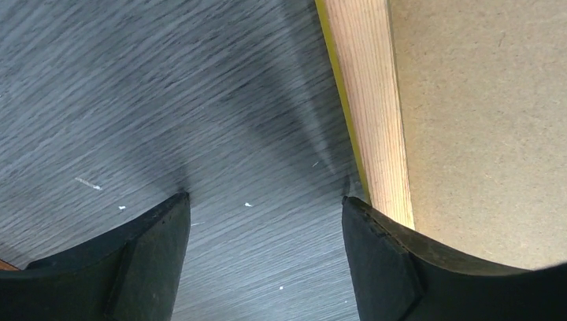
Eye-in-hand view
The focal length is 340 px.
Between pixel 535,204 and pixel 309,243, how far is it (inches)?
Looks like 4.3 in.
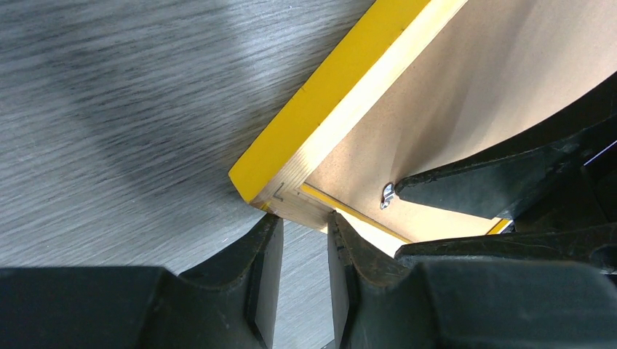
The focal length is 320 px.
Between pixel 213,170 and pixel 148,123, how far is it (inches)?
Looks like 1.2 in.
